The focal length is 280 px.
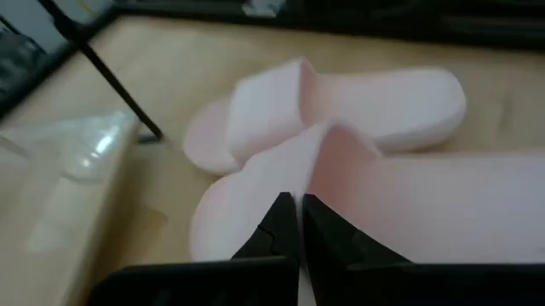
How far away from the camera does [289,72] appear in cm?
23.6

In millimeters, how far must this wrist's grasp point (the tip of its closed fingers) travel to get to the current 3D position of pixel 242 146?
128

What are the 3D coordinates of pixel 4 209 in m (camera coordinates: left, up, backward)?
(0.241, -0.048, -0.244)

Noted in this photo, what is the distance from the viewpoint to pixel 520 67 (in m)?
0.27

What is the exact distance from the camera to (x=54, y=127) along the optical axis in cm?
29.7

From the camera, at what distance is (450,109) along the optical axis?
8.69 inches

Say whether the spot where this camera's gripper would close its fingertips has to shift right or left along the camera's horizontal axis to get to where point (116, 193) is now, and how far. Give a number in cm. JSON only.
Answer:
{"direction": "left", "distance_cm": 15.1}

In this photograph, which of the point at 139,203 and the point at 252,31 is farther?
the point at 252,31

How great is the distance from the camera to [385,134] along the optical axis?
221 mm

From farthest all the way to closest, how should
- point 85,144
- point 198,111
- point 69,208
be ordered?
point 198,111, point 85,144, point 69,208

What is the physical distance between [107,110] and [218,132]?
193mm

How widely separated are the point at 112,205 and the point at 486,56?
395 mm

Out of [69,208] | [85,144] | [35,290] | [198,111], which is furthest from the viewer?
[198,111]

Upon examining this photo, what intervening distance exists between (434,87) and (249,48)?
0.24m

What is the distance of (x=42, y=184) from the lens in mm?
251

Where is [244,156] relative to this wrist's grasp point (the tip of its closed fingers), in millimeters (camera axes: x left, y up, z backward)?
(35, 18, -123)

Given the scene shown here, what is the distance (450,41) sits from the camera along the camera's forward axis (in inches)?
11.95

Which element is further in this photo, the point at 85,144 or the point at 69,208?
the point at 85,144

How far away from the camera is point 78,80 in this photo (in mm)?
418

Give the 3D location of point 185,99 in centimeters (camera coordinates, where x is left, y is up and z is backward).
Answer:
(11.2, 7.1, -34.5)

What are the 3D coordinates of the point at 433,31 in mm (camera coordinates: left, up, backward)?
(-178, 140, -305)

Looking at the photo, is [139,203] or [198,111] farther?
[198,111]

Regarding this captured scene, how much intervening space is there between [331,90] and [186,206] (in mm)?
175

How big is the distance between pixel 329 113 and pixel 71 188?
23.8 cm

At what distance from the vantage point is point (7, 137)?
308 mm

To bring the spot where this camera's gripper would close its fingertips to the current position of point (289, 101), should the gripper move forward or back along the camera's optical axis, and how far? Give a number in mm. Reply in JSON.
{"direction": "forward", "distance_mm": 107}

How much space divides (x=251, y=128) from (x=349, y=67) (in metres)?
0.16
